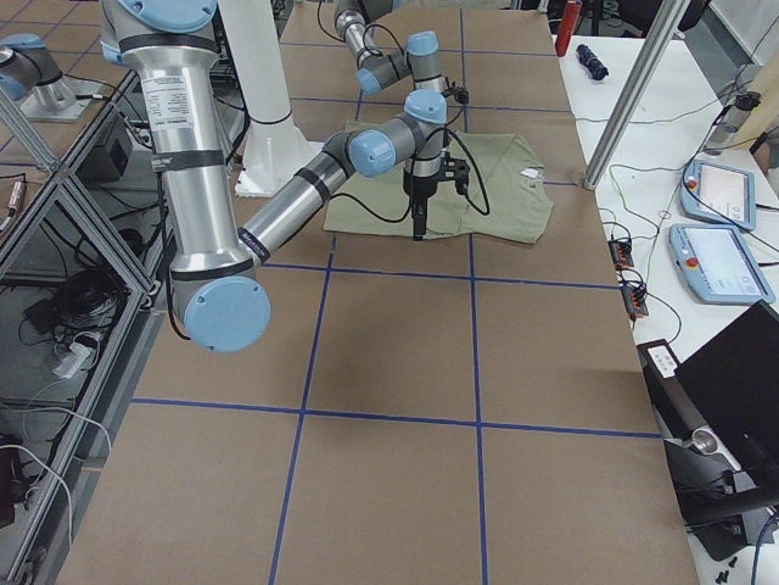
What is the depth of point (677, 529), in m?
0.885
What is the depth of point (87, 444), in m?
1.788
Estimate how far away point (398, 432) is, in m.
0.995
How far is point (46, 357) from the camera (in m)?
1.873
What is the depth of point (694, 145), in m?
1.689
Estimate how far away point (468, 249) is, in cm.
129.5
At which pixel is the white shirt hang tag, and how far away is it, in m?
(528, 172), 1.473 m
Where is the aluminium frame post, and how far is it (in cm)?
(667, 21), 101.9 cm
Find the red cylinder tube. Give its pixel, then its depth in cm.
(570, 17), 197.6 cm
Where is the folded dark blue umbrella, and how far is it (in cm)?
(598, 71), 196.6 cm
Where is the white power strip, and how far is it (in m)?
(78, 354), 1.847 m
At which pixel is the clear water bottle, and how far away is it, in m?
(745, 101), 1.557 m
